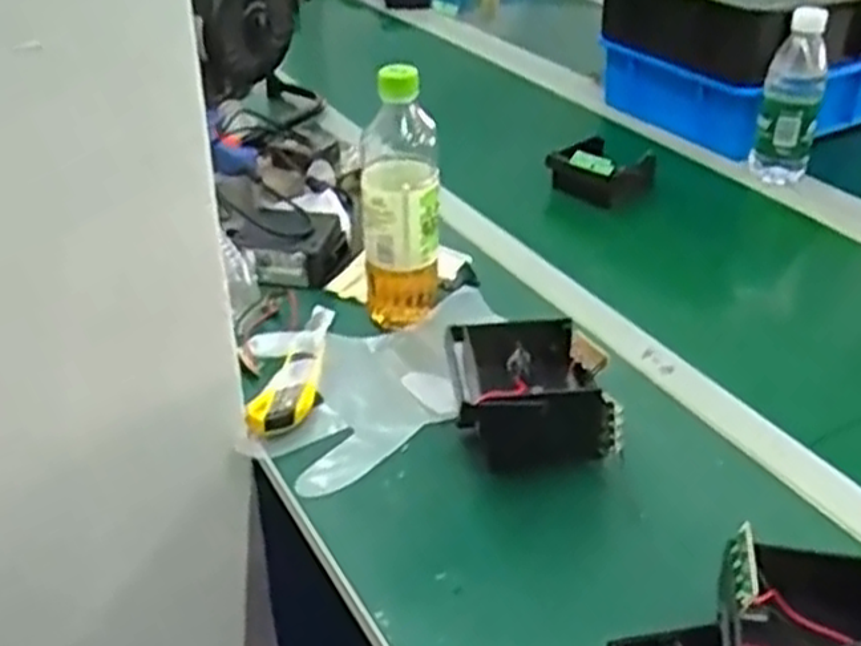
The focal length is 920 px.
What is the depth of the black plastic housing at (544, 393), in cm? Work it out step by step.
Endpoints: (458, 411), (620, 412)
Real span ≈ 11.3 cm
Apparent span = √((620 - 458)² + (412 - 411)²) = 162 px
Distance from the camera = focal length · real span / apparent span = 920 · 11.3 / 162 = 64.2 cm
